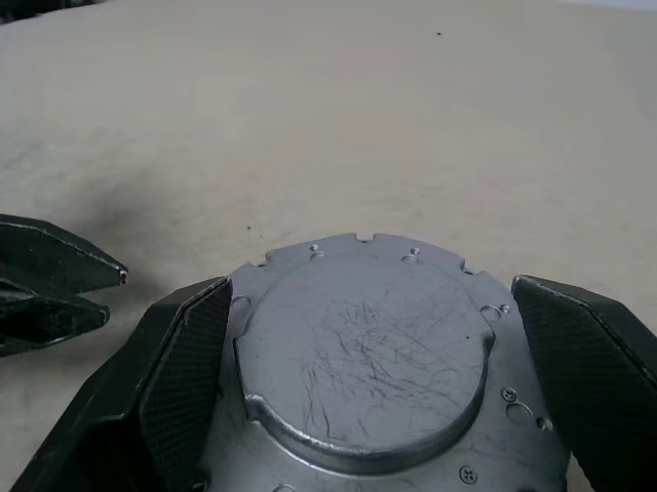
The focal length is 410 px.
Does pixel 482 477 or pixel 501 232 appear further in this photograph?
pixel 501 232

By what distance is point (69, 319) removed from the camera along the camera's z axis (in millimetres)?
109

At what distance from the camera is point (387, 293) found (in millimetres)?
96

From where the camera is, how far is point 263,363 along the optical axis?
8.4 centimetres

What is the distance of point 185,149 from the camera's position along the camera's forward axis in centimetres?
22.2

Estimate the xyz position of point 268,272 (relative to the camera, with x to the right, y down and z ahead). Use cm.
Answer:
(-1.5, 0.7, 11.0)

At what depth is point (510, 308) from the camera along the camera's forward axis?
0.323 ft

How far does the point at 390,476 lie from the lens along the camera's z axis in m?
0.070

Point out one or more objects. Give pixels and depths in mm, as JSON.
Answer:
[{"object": "lid", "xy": [359, 355], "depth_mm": 84}]

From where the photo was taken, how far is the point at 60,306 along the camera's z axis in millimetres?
107

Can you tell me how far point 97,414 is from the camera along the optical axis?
5.4 cm

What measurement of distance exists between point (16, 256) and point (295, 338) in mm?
97

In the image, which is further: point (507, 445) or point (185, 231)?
point (185, 231)

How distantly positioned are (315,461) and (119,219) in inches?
5.85

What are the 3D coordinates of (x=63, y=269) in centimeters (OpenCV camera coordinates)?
(-8.3, 0.7, 12.8)

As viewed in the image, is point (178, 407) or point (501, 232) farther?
point (501, 232)

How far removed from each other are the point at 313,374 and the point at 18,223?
0.340 feet

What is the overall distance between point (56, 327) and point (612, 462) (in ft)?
0.418
